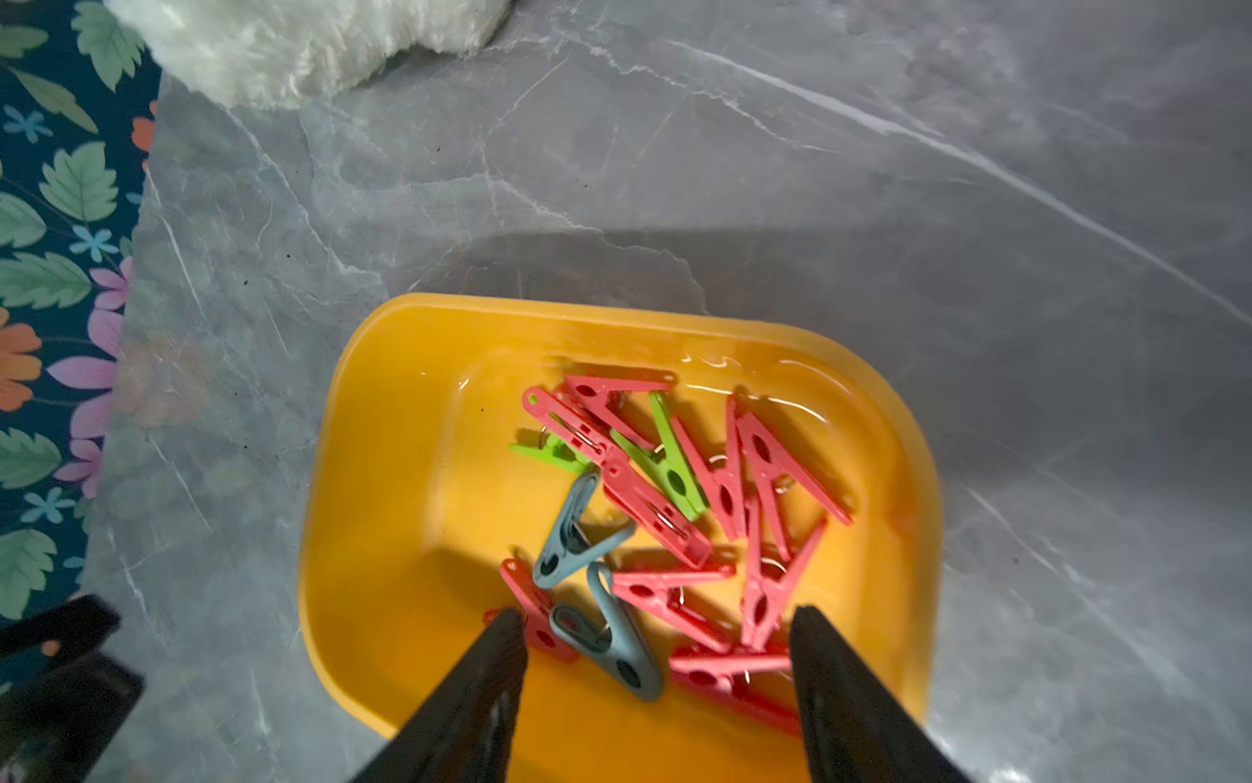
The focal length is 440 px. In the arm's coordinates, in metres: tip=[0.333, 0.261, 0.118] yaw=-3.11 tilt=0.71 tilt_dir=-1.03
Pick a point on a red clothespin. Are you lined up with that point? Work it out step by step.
Red clothespin: at (645, 588)
Going straight down, the gripper lands at: (740, 542)
Offset right in the picture ≈ -0.042 m
Offset up in the picture ≈ -0.021 m
Picture right, in the arm's axes = (cos(yaw), sin(yaw)) = (cos(-3.11), sin(-3.11)) = (-1.000, -0.032)
Picture up, in the arm's axes = (-sin(yaw), cos(yaw)) = (0.032, -1.000)
Move = offset right × picture right + offset up × picture up = -0.042 × (-1.000, -0.032) + (-0.021) × (0.032, -1.000) = (0.041, 0.022) m
Goal = tip + move = (0.333, 0.261) + (0.041, 0.022) = (0.374, 0.283) m
Distance to move = √(0.041² + 0.022²) = 0.047 m
Lined up (within 0.02 m)? 0.047 ≥ 0.02, so no
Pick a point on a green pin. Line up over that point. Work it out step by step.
Green pin: at (667, 468)
Going straight down, the gripper lands at: (740, 542)
Offset right in the picture ≈ -0.029 m
Offset up in the picture ≈ 0.029 m
Picture right, in the arm's axes = (cos(yaw), sin(yaw)) = (cos(-3.11), sin(-3.11)) = (-1.000, -0.032)
Picture up, in the arm's axes = (-sin(yaw), cos(yaw)) = (0.032, -1.000)
Move = offset right × picture right + offset up × picture up = -0.029 × (-1.000, -0.032) + 0.029 × (0.032, -1.000) = (0.030, -0.028) m
Goal = tip + move = (0.333, 0.261) + (0.030, -0.028) = (0.363, 0.233) m
Distance to move = √(0.030² + (-0.028)²) = 0.041 m
Already lined up (within 0.02 m)? 0.041 ≥ 0.02, so no
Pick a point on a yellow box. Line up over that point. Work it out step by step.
Yellow box: at (428, 504)
Going straight down, the gripper lands at: (740, 542)
Offset right in the picture ≈ -0.171 m
Offset up in the picture ≈ 0.007 m
Picture right, in the arm's axes = (cos(yaw), sin(yaw)) = (cos(-3.11), sin(-3.11)) = (-1.000, -0.032)
Picture up, in the arm's axes = (-sin(yaw), cos(yaw)) = (0.032, -1.000)
Move = offset right × picture right + offset up × picture up = -0.171 × (-1.000, -0.032) + 0.007 × (0.032, -1.000) = (0.171, -0.002) m
Goal = tip + move = (0.333, 0.261) + (0.171, -0.002) = (0.504, 0.259) m
Distance to move = √(0.171² + (-0.002)²) = 0.171 m
Already lined up (within 0.02 m)? 0.171 ≥ 0.02, so no
